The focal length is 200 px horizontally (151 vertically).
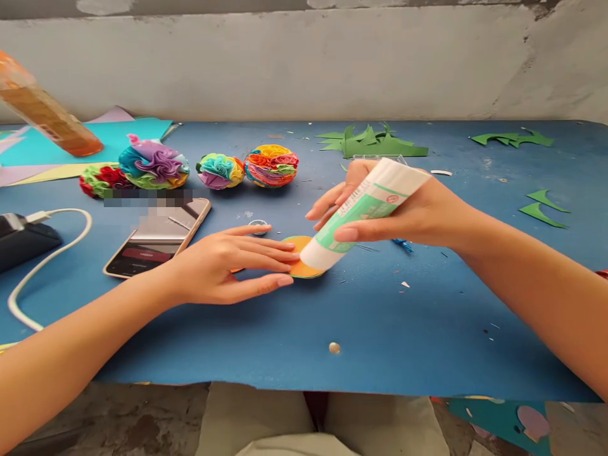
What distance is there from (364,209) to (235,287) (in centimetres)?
12.5

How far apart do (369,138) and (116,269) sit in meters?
0.48

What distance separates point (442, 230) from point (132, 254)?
0.31 metres

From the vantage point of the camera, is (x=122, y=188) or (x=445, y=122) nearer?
(x=122, y=188)

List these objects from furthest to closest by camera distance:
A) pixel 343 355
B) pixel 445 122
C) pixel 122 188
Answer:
pixel 445 122 > pixel 122 188 > pixel 343 355

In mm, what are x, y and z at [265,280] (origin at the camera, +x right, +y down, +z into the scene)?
(-32, 57, 161)

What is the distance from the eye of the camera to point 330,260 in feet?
0.54

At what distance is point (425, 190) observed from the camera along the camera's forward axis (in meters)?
0.14

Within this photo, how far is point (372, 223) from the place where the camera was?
0.393 feet

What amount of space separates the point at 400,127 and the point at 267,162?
1.250ft

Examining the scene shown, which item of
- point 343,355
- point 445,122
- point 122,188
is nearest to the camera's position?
point 343,355

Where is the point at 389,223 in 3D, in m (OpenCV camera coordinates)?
(0.050, -0.003, 0.122)

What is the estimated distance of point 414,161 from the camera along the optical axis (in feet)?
1.26

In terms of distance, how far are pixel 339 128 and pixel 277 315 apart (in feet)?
1.59

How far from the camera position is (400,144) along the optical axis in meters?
0.39

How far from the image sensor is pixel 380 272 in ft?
0.80

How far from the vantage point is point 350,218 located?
13.2cm

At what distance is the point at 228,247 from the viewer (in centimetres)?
16.0

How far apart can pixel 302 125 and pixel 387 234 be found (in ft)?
1.51

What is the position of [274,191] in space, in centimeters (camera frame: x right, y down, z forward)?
(-5.0, -8.0, 32.6)

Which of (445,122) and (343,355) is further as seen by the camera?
(445,122)

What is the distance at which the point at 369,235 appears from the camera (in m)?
0.12
